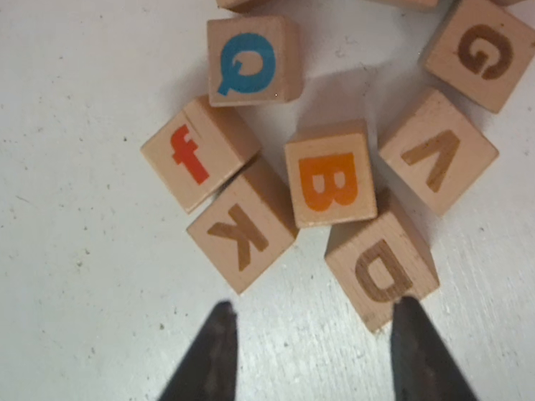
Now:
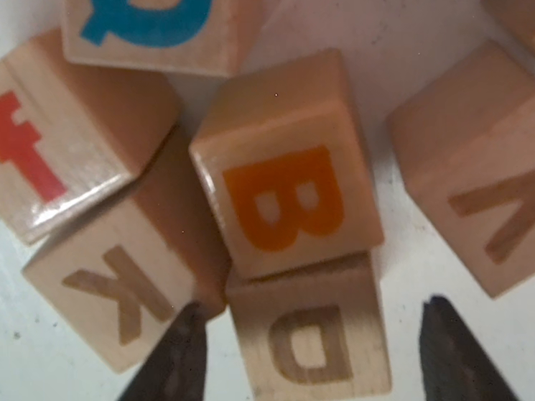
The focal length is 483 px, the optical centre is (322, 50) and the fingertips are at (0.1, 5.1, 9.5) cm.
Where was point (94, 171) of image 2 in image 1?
[224, 164]
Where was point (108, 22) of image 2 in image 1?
[229, 84]
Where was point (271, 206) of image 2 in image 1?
[320, 183]
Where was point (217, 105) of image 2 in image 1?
[287, 134]
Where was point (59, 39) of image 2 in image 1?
[207, 97]
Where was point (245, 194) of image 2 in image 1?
[307, 174]
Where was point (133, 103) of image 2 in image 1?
[240, 130]
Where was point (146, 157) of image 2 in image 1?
[249, 156]
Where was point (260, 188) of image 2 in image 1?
[315, 172]
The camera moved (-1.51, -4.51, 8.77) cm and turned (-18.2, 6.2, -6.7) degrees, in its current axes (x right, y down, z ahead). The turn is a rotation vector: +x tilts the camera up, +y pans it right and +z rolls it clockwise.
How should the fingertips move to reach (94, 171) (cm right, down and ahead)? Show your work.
In image 1: (224, 164)
Lens distortion: small
Without the rotation = (224, 164) rotated by (18.2, -6.2, 6.7) degrees = (167, -6)
Parallax in y = -6 - 171 = -177 px
Pixels from centre = -6 - 50 = -56 px
Depth = (focal length * move down - pixels from centre * move ahead) / parallax = (483 * (-4.51) - (-56) * 8.77) / (-177) = (-2178.33 - (-491.12)) / (-177) = -1687.21 / (-177) = 9.5 cm
Right of the camera ≈ -4.5 cm
Down from the camera ≈ 2.2 cm
Offset = (right, down, depth) - fingertips = (-4.5, 2.2, 9.5) - (0.1, 5.1, 9.5) = (-4.6, -2.9, 0.0) cm
Between the fingers? no
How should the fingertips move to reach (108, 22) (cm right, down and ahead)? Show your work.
In image 1: (229, 84)
Lens distortion: small
Without the rotation = (229, 84) rotated by (18.2, -6.2, 6.7) degrees = (175, -88)
Parallax in y = -88 - 22 = -110 px
Pixels from centre = -88 - 50 = -138 px
Depth = (focal length * move down - pixels from centre * move ahead) / parallax = (483 * (-4.51) - (-138) * 8.77) / (-110) = (-2178.33 - (-1210.26)) / (-110) = -968.07 / (-110) = 8.8 cm
Right of the camera = (x - centre x) * depth / focal length = (108 - 322) * 8.8 / 483 = -3.9 cm
Down from the camera = (y - centre y) * depth / focal length = (22 - 50) * 8.8 / 483 = -0.5 cm
Offset = (right, down, depth) - fingertips = (-3.9, -0.5, 8.8) - (0.1, 5.1, 9.5) = (-4.0, -5.6, -0.7) cm
Between the fingers? no
